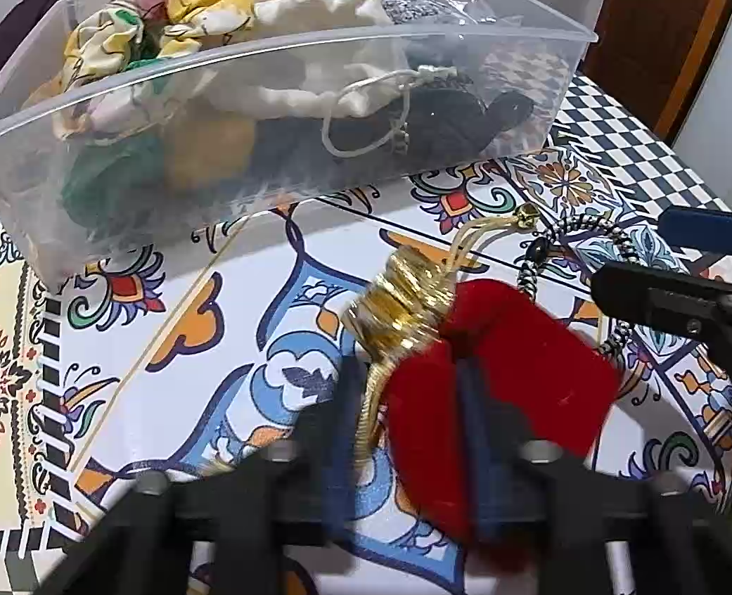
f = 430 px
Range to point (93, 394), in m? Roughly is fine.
0.12 metres from the camera.
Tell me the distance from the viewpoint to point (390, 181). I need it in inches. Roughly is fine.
Point (390, 181) sits about 7 inches away.
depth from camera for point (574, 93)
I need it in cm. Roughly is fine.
26 centimetres, roughly.
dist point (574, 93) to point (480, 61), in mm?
Best guess: 172 millimetres.
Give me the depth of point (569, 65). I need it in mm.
Looks like 162 millimetres.
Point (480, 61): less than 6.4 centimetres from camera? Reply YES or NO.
NO.
